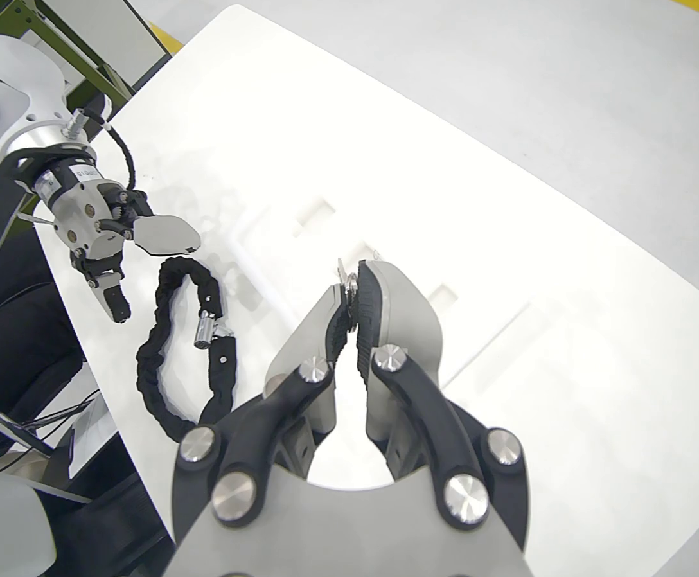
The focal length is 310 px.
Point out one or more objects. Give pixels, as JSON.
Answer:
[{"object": "chain", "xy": [154, 349]}, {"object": "small metal key", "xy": [345, 275]}]

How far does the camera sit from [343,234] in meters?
0.354

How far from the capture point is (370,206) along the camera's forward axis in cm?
35.2

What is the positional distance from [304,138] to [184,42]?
199.2 cm

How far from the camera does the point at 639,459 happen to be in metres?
0.245

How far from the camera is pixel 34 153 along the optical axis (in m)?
0.249

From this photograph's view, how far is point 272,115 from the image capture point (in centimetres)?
47.4

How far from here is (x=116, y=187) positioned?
0.292m

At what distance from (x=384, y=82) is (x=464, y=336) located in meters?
1.274

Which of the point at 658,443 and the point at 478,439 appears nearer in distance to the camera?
the point at 478,439

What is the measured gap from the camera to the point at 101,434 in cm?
70.0

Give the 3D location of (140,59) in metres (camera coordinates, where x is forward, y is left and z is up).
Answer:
(1.621, 1.156, 1.256)

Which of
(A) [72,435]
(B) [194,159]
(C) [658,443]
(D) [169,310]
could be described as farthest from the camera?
(A) [72,435]

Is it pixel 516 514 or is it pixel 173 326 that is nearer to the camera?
pixel 516 514

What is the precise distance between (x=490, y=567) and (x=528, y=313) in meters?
0.297

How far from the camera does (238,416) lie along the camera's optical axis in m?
0.083

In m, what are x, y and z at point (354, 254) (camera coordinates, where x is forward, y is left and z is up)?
(0.344, -0.002, 0.036)

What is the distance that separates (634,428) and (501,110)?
1127 mm
